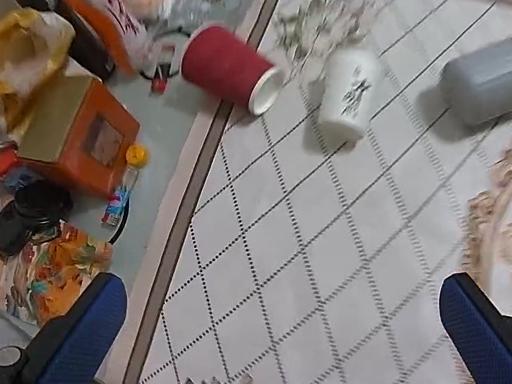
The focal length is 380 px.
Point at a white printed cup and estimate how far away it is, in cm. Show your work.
Position in the image: (350, 97)
Edge pixels: (336, 138), (359, 47)
Span in pixels = √((359 - 336)² + (138 - 47)²) = 94 px
True span ≈ 10.6 cm
Depth = focal length · true span / span in pixels = 380 · 10.6 / 94 = 42.9 cm
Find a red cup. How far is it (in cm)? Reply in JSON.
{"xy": [225, 69], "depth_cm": 42.9}
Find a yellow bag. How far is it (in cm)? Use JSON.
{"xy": [11, 66], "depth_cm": 37.8}
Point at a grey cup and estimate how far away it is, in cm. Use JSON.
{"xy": [493, 81], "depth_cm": 35.7}
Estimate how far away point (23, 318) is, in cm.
40.1
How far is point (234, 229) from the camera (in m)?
0.417
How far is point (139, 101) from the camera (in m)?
0.523
